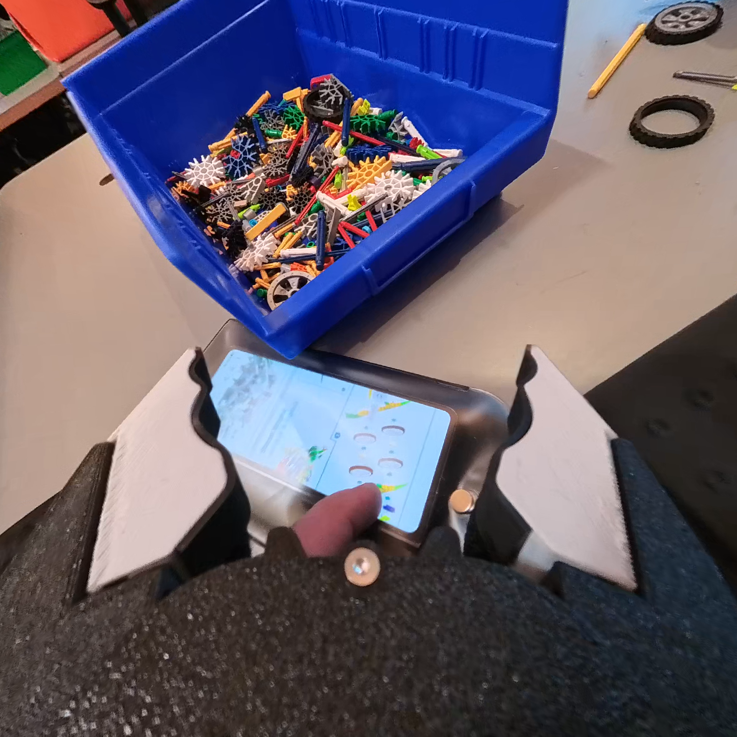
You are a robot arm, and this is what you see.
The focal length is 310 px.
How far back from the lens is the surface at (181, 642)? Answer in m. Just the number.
0.043
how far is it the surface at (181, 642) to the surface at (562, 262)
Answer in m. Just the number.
0.233
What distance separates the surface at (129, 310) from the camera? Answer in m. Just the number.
0.273
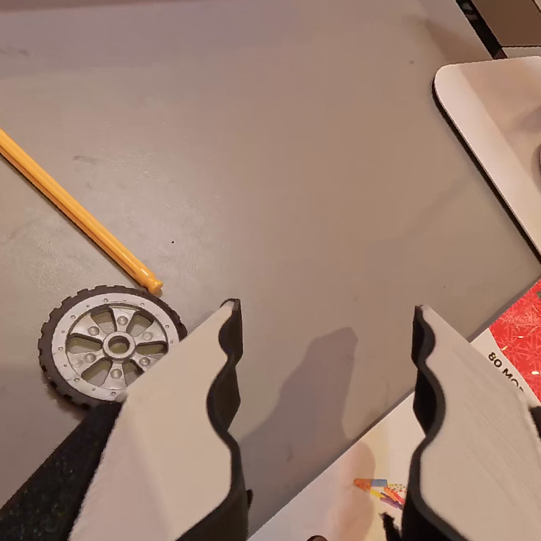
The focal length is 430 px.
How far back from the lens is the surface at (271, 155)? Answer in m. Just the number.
0.222
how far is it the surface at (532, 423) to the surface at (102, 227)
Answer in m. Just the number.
0.154
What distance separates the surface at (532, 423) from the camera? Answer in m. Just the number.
0.075
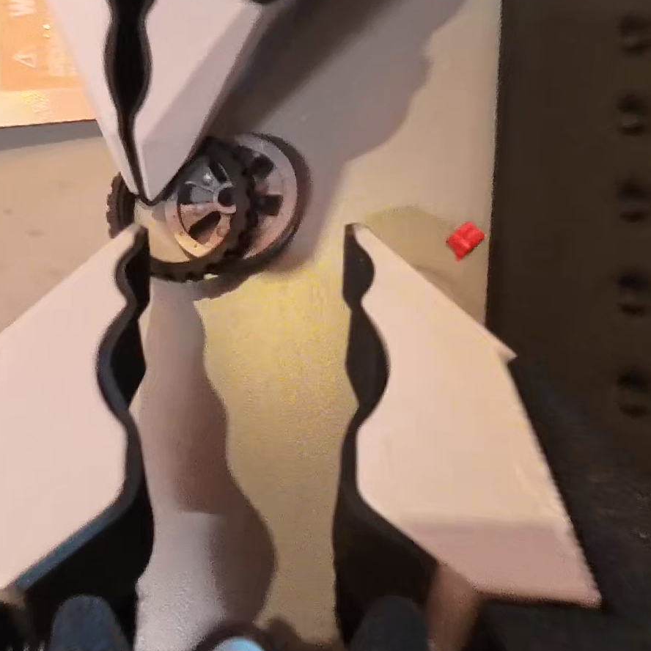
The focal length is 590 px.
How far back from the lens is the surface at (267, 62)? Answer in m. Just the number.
0.176
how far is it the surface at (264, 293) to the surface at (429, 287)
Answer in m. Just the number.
0.062
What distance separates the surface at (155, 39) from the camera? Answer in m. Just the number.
0.126
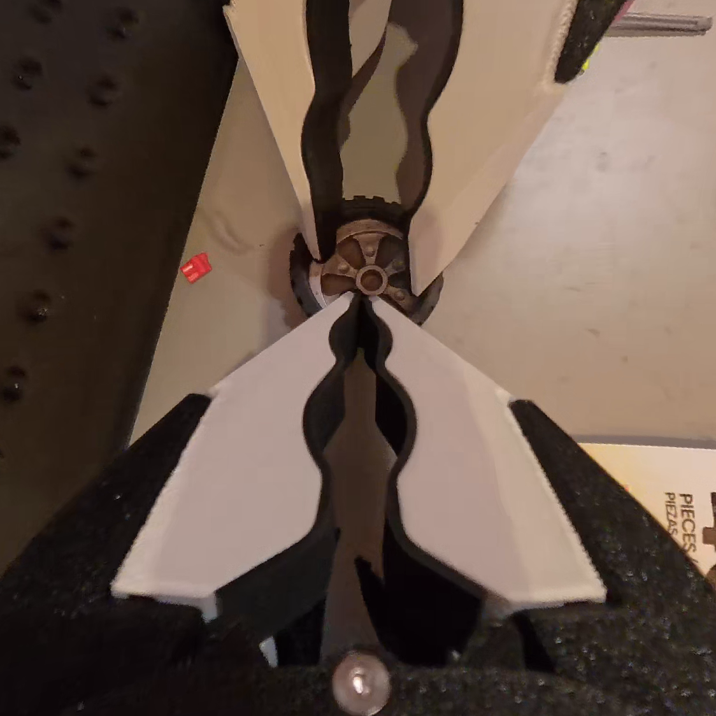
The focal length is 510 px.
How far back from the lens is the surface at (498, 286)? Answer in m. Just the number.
0.159
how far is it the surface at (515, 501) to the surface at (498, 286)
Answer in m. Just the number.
0.097
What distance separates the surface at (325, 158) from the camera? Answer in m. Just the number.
0.131
